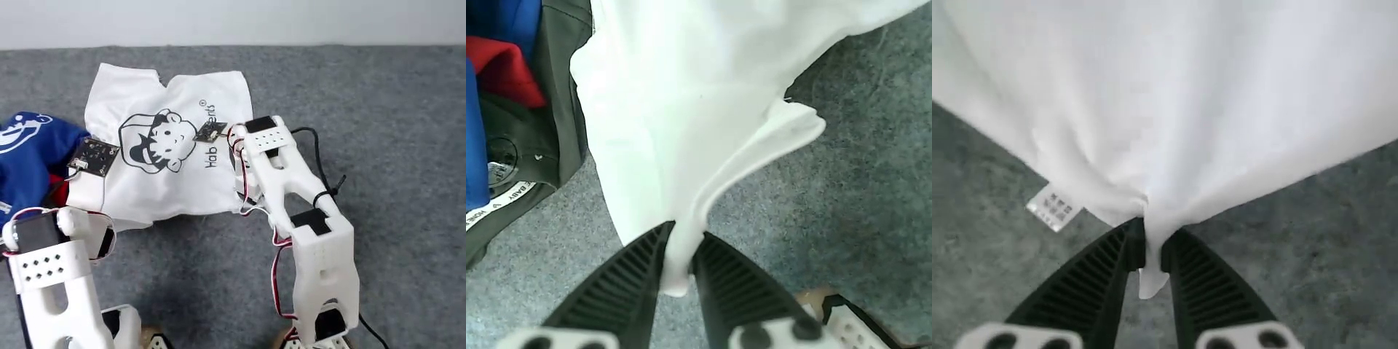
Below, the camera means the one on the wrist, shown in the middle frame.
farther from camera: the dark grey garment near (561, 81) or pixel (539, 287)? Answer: Pixel (539, 287).
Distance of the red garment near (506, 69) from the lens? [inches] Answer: About 7.7 in.
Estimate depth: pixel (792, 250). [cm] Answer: About 22.5 cm.
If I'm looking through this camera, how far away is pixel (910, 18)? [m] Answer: About 0.192 m.
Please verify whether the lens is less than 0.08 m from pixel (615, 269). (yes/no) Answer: No.
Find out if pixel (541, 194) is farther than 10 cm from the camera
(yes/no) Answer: Yes.
